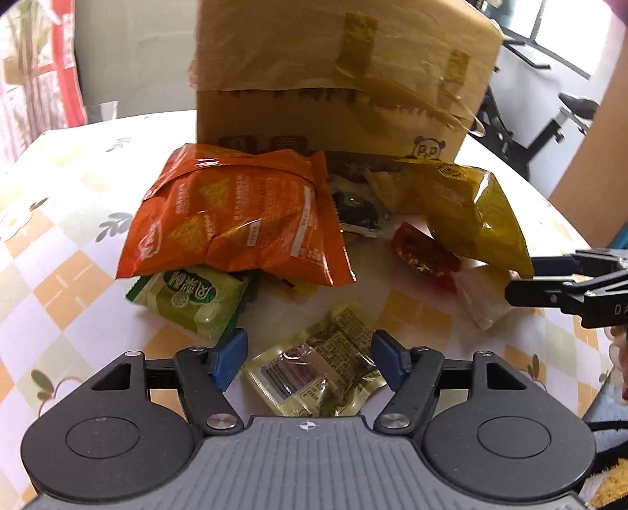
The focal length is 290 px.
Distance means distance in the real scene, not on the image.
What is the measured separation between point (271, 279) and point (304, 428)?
14.4 cm

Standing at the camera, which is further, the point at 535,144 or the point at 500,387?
the point at 535,144

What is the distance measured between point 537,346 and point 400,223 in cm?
17.6

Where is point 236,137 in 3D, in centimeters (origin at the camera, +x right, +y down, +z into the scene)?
(-6.0, -10.7, 22.6)

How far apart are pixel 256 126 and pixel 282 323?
16.0 centimetres

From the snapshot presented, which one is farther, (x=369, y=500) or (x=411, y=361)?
(x=411, y=361)

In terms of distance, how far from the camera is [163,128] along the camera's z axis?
338mm

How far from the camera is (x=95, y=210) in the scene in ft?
0.704

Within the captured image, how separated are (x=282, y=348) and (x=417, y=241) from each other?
0.145 m

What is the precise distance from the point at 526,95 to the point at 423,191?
1734 millimetres

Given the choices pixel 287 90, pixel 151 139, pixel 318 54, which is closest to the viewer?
pixel 318 54

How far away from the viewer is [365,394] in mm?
153

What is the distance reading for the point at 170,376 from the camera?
0.088 m

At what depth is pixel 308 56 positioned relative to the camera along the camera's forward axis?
18.2 centimetres

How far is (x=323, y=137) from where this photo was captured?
0.247m

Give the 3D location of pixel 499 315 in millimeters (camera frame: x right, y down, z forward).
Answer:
(145, 38, 188)

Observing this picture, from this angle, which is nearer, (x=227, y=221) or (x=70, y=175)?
(x=227, y=221)

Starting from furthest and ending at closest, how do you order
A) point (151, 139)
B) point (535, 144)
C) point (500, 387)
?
point (535, 144) → point (151, 139) → point (500, 387)

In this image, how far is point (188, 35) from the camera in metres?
0.912

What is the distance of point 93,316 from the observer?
0.153 m

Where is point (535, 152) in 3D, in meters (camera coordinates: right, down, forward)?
(1.108, -0.556, 1.033)

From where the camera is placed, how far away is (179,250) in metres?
0.150

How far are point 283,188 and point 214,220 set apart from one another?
44 mm
